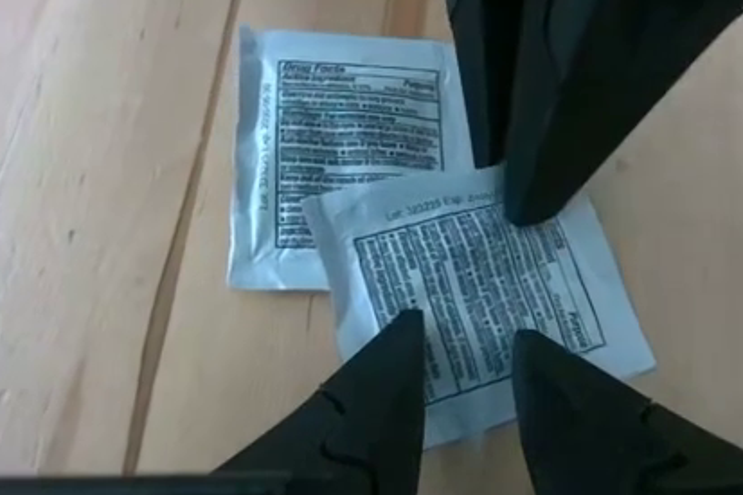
- left-right and up-down from the tool axis to the white printed packet near column 355, row 119: left: 0.9 in and up: 1.5 in
- the white printed packet near column 355, row 119 along-axis offset from the gripper tips: 1.1 in
